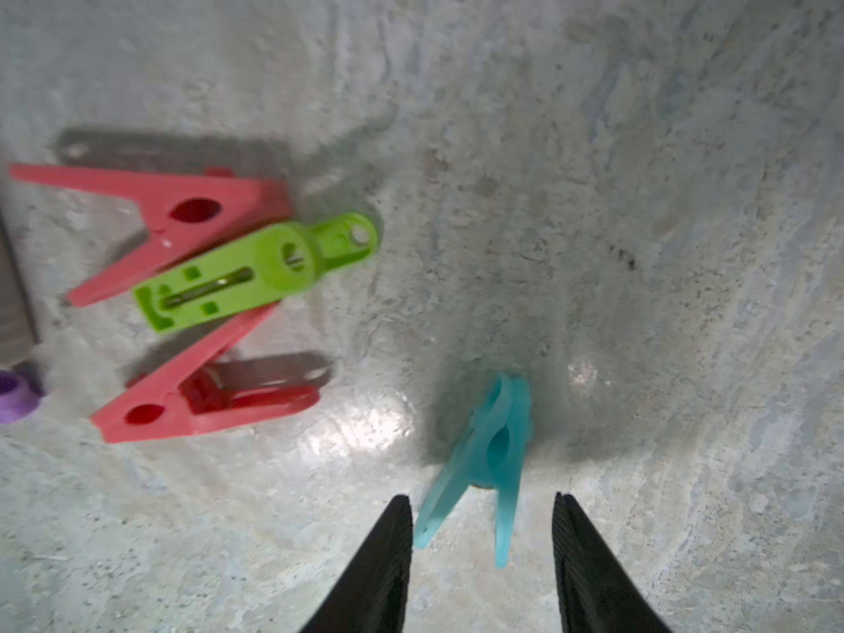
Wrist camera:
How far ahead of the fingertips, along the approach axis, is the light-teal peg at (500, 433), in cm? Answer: About 1.0 cm
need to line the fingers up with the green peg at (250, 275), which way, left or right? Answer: Left
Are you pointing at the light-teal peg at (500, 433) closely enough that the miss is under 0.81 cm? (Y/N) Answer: N
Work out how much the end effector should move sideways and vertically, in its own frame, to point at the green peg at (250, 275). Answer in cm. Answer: Left 4.6 cm, then up 6.2 cm
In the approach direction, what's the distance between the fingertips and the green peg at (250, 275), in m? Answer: About 0.006 m
